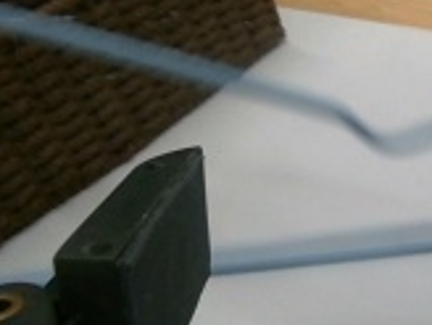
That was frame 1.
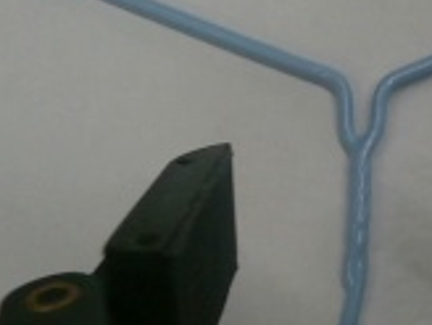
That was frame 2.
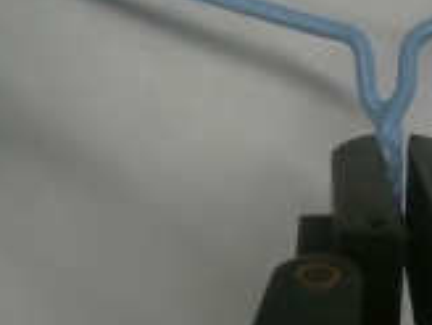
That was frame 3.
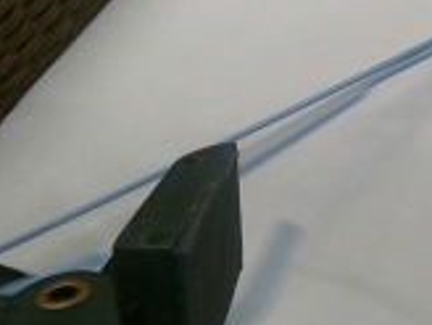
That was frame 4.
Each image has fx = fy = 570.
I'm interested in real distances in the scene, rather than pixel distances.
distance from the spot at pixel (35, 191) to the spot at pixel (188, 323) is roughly 30.7 cm
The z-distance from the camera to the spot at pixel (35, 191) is 36.6 cm.
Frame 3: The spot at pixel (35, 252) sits 17.0 cm from the camera.
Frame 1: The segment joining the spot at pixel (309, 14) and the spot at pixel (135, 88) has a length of 20.3 cm.
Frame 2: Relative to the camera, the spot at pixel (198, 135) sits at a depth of 16.1 cm.
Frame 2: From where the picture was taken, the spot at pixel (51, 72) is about 17.9 cm away.
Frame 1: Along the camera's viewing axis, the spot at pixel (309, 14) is 54.1 cm out.
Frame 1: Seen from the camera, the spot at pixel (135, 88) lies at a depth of 42.9 cm.
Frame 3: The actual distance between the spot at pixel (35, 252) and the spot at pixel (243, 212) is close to 5.9 cm.
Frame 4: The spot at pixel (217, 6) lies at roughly 41.9 cm from the camera.
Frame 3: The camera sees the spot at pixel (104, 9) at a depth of 17.0 cm.
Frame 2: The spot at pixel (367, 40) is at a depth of 15.4 cm.
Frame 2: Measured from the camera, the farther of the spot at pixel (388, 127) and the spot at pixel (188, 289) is the spot at pixel (388, 127).
